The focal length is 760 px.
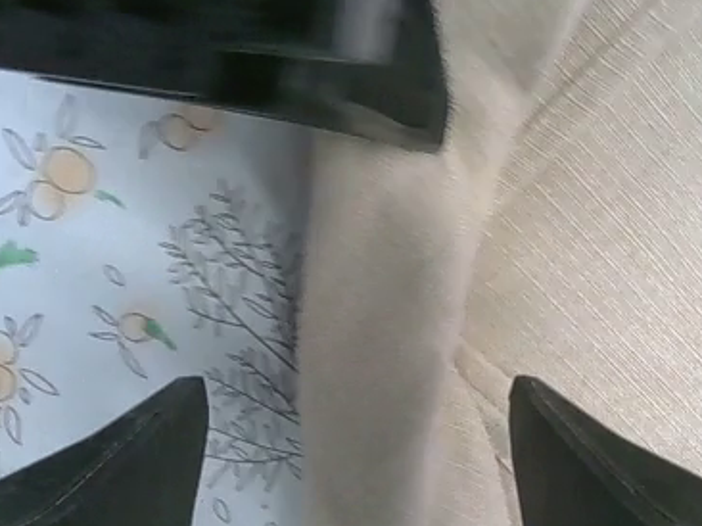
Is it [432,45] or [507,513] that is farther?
[507,513]

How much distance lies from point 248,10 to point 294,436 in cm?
14.3

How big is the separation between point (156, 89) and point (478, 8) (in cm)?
9.4

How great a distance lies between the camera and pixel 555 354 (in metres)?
0.203

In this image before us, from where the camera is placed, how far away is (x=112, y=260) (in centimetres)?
19.5

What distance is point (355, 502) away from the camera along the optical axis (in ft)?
0.602

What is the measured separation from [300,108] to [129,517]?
0.196 feet

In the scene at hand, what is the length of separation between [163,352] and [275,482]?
0.048 metres

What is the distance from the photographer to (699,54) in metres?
0.188

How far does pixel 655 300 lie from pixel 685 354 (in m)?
0.018

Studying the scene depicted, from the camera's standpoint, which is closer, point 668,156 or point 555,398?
point 555,398

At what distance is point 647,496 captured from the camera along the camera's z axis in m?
0.085

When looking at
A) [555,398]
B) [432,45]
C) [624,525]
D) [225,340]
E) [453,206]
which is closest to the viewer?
[624,525]

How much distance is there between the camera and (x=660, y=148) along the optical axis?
19.3 cm

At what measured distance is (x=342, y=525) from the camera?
0.186m

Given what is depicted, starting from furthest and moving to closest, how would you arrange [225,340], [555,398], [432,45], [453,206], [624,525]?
[225,340] > [453,206] > [432,45] > [555,398] > [624,525]

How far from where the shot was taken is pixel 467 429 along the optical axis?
0.197m

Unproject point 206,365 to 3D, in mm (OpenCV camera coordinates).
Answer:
(-39, 28, 201)

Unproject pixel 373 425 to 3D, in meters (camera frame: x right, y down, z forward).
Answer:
(0.005, 0.039, 0.179)

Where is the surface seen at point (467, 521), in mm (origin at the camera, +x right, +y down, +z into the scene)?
(30, 67, 191)

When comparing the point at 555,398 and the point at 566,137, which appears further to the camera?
the point at 566,137

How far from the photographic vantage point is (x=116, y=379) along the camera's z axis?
20.1 centimetres
